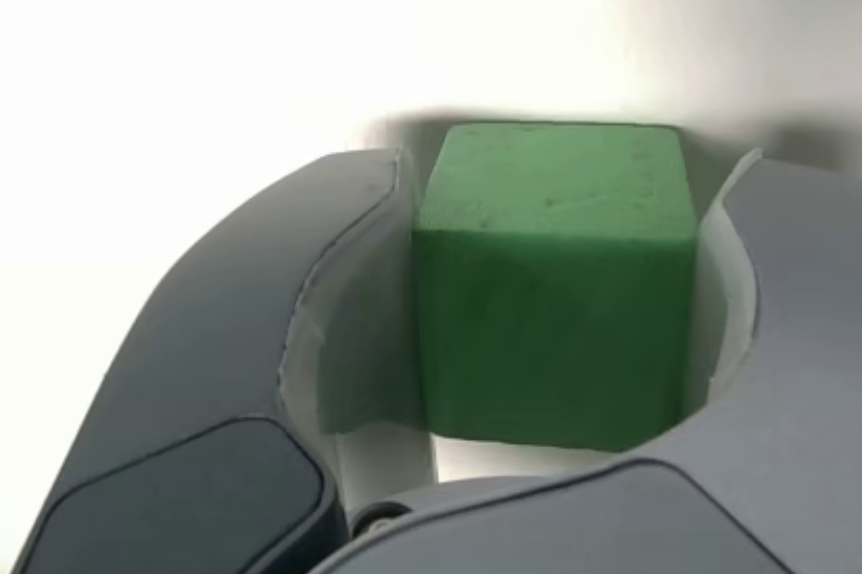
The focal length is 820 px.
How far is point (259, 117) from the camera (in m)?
0.160
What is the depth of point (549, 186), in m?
0.122
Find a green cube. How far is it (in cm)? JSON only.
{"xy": [554, 278], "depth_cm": 11.2}
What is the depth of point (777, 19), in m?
0.131
